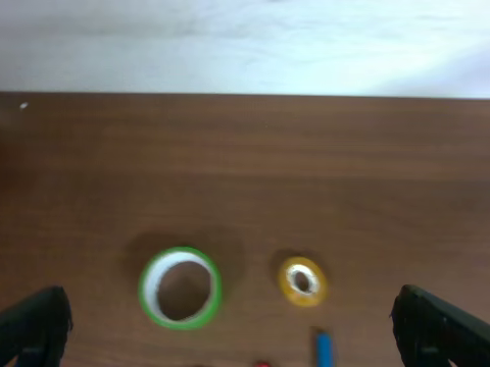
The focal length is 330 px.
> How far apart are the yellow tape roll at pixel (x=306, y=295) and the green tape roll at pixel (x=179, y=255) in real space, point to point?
around 16.0 centimetres
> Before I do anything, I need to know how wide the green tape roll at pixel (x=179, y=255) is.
around 9.2 centimetres
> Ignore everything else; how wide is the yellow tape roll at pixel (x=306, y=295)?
around 6.1 centimetres
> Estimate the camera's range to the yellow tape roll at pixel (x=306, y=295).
around 39.7 centimetres
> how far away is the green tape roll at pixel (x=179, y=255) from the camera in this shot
around 39.8 centimetres
